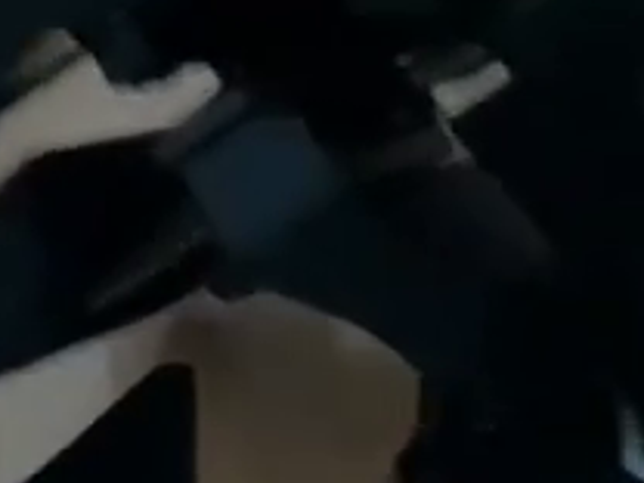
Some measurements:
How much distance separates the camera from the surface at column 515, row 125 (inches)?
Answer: 5.4
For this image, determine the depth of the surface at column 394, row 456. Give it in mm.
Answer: 179
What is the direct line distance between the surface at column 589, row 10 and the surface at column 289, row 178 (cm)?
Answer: 4.4
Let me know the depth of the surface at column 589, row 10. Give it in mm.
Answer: 131
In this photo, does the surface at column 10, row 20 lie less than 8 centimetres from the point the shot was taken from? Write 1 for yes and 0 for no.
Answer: 0
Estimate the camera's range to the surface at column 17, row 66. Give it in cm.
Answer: 10.4
